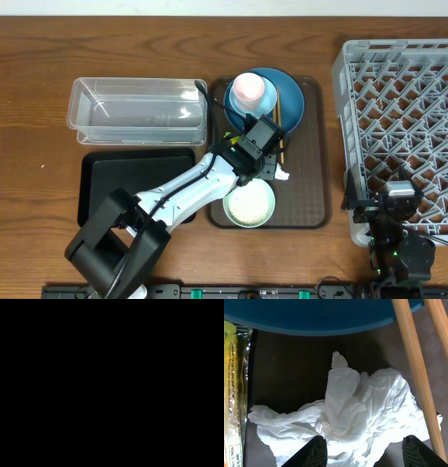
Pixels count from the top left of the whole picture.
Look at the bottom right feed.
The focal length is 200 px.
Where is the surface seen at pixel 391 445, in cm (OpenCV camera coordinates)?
(4.3, 4.8, 14.7)

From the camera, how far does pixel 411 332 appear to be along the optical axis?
8.0 centimetres

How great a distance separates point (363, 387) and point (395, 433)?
0.131 feet

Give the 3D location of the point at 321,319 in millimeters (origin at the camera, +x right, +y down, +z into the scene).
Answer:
(-7, -34, 105)

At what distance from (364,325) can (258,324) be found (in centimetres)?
4.6

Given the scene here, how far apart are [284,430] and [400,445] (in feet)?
0.283

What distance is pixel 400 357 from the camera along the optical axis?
14.2 centimetres

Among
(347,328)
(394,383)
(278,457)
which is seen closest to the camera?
(347,328)

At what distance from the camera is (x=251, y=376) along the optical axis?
0.136 metres

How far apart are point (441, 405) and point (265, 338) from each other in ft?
0.461

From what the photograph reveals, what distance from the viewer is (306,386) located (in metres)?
0.140

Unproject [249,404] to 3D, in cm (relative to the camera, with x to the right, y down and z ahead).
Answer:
(-5.6, 1.4, 13.8)

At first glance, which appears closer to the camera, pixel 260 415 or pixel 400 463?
pixel 260 415

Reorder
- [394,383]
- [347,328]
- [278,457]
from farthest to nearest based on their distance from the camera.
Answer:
[278,457]
[394,383]
[347,328]

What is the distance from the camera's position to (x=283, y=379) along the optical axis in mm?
138

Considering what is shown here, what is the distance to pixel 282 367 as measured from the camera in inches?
5.42

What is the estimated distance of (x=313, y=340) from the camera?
0.451 ft

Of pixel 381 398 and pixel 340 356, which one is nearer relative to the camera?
pixel 381 398

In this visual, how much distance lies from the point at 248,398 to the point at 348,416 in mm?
70

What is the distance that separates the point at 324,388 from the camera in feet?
0.461

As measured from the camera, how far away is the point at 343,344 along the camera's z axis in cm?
13.9

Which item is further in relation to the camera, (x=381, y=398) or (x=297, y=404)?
(x=297, y=404)
